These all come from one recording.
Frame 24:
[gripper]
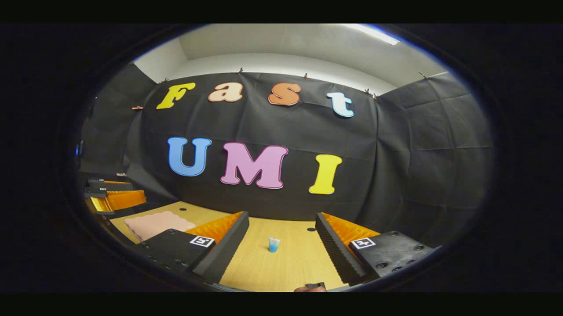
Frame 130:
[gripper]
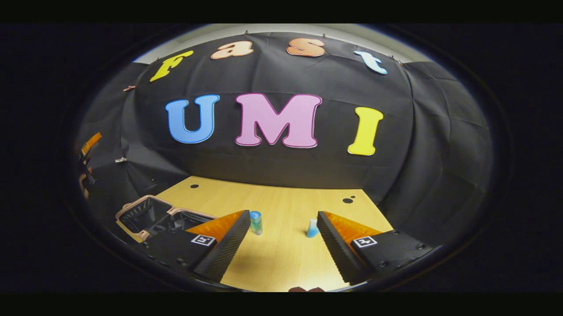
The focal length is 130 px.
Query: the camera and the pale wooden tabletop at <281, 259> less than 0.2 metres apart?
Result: No
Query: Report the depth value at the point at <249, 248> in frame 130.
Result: 0.359 metres
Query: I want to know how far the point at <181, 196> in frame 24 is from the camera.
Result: 0.745 metres
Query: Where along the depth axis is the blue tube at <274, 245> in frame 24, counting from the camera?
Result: 0.458 metres
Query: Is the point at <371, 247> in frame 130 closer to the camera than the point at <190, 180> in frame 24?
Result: Yes
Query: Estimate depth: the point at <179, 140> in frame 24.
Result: 0.669 metres
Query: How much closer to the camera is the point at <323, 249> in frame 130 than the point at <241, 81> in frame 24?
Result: 0.315 metres
